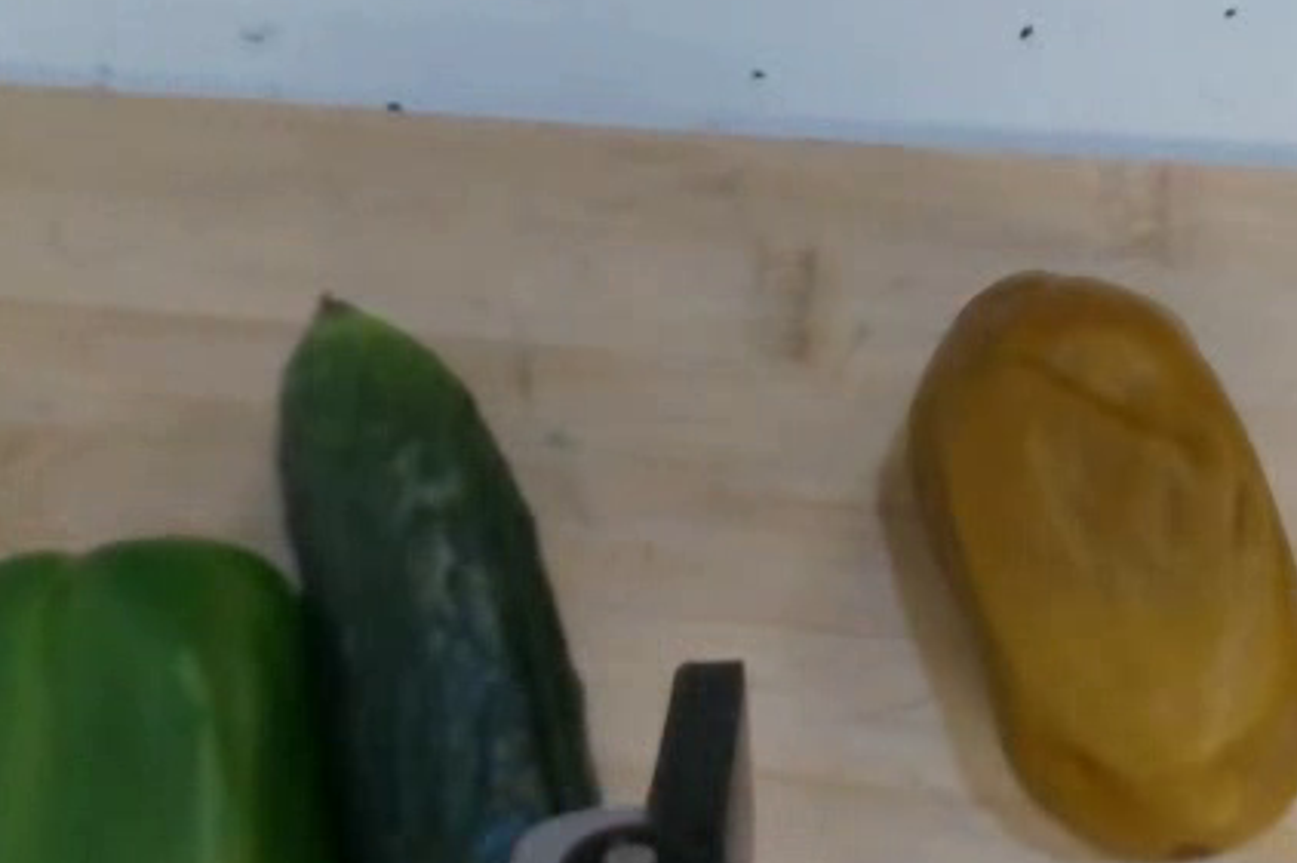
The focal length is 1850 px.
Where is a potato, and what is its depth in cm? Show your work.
Position in the image: (1114, 560)
Endpoints: (1009, 277), (1224, 849)
Size in the image = √((1224 − 1009)² + (849 − 277)²) = 611 px
Actual size ≈ 9.1 cm
Depth = focal length × actual size / size in the image = 1850 × 9.1 / 611 = 27.6 cm
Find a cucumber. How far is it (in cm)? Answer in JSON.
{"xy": [428, 594], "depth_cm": 28.3}
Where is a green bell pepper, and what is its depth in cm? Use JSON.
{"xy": [84, 809], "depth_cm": 25.6}
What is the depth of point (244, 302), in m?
0.349
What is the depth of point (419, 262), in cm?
34.9
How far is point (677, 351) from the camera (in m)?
0.338
